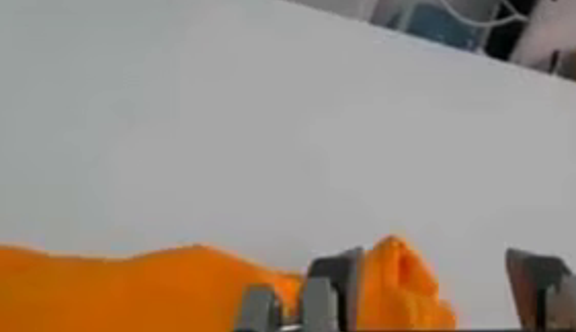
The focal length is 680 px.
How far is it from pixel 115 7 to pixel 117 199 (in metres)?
0.203

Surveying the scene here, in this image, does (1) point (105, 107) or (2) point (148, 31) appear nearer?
(1) point (105, 107)

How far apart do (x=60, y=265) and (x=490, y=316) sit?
22.1 cm

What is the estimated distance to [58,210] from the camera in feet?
1.163

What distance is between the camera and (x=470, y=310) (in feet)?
1.220

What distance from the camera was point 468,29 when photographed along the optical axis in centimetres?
186.7

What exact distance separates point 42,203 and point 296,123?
6.79 inches

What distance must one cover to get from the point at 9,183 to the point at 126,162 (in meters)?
0.058

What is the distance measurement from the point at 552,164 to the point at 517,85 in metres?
0.124

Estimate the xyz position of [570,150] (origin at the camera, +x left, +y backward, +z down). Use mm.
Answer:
(-242, -549, -12)

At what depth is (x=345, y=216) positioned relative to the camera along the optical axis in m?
0.407

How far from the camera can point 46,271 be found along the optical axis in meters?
0.295

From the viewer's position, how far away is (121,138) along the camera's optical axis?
16.03 inches

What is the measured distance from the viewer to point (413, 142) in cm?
48.8

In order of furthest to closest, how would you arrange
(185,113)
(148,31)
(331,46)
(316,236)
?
(331,46) > (148,31) > (185,113) > (316,236)

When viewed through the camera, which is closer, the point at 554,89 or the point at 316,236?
the point at 316,236

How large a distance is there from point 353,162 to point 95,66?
176 millimetres

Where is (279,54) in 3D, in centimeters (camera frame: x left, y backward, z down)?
(0.5, -53.2, -8.7)

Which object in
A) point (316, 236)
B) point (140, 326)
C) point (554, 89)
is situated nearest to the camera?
point (140, 326)

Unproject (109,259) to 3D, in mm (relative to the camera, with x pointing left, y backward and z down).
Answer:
(74, -310, 39)

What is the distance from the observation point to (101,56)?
1.529 feet

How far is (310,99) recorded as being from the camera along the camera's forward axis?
49.4cm

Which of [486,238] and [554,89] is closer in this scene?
[486,238]
